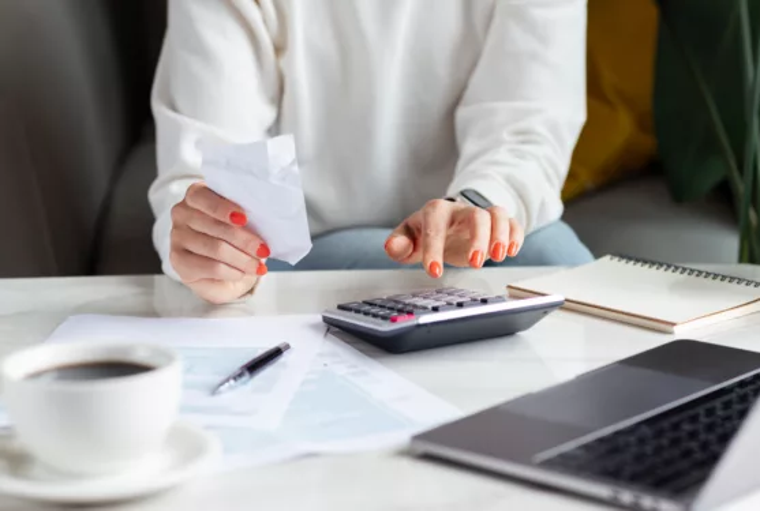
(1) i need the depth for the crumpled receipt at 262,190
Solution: 130 cm from the camera.
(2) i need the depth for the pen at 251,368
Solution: 123 cm from the camera.
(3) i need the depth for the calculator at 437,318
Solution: 129 cm from the camera.
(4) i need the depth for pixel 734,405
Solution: 115 cm from the camera.
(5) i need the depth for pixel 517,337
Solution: 135 cm from the camera.
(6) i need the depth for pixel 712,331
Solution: 138 cm from the camera.
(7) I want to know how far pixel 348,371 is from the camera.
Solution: 125 cm, roughly.
